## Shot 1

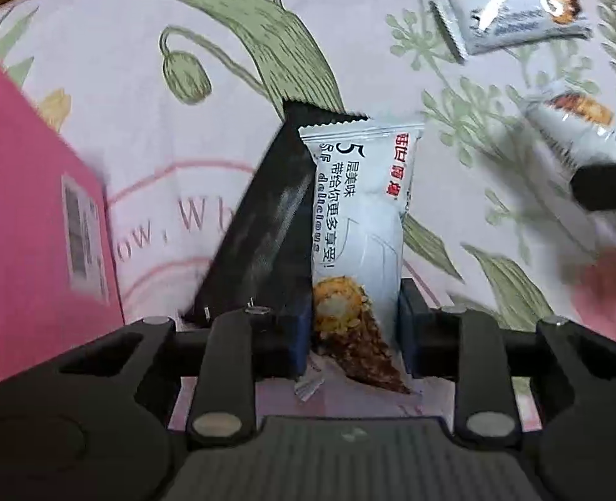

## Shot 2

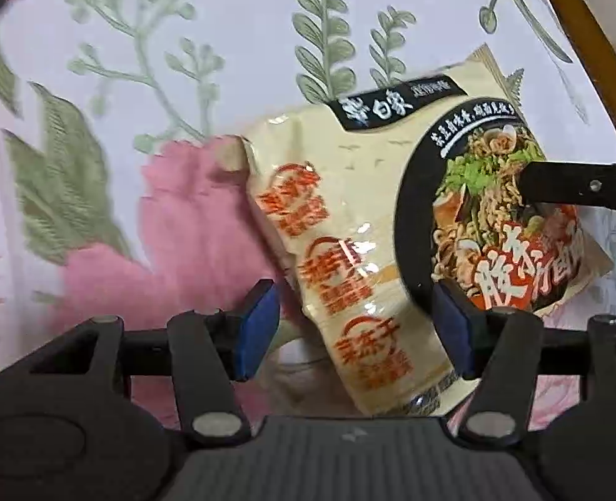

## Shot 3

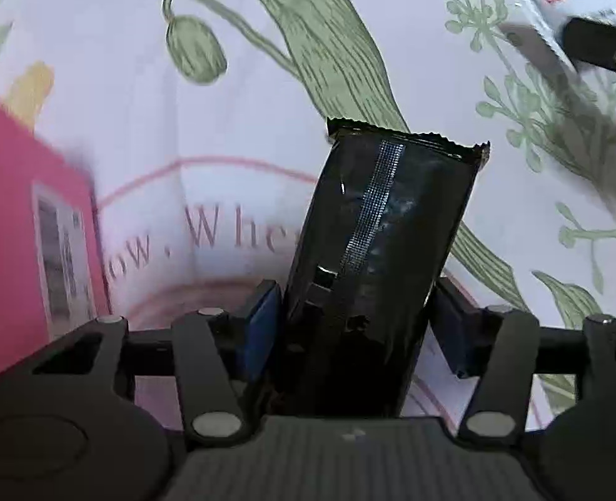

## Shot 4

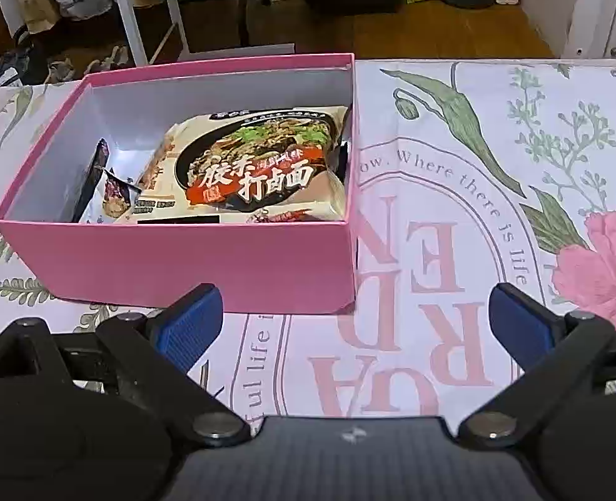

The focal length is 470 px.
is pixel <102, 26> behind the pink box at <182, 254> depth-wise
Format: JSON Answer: {"value": true}
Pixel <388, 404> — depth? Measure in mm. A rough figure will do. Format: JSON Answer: {"value_mm": 308}
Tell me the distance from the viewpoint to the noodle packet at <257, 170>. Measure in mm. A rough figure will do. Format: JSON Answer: {"value_mm": 322}
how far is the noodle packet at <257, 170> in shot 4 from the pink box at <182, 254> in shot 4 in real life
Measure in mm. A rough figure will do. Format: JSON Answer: {"value_mm": 79}
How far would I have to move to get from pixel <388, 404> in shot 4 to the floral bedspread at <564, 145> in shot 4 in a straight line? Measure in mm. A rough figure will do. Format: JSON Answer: {"value_mm": 330}
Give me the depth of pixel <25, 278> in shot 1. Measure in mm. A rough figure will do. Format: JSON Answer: {"value_mm": 127}
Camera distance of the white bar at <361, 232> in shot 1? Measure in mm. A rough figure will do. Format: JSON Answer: {"value_mm": 150}
